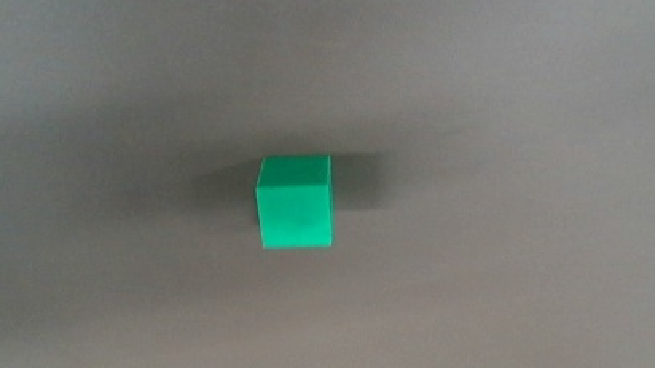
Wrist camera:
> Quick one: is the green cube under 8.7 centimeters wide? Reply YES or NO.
YES
